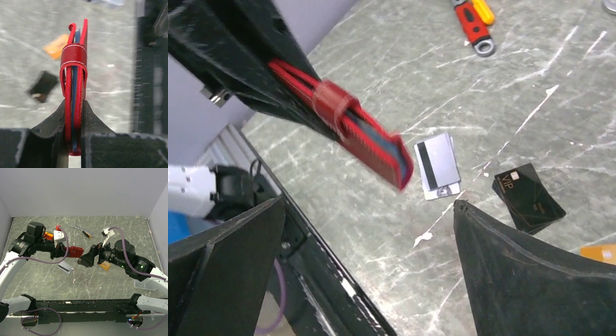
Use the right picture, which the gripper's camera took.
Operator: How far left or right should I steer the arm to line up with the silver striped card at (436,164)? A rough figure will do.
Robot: right: 99 mm
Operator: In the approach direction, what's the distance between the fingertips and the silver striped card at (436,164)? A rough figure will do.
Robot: 233 mm
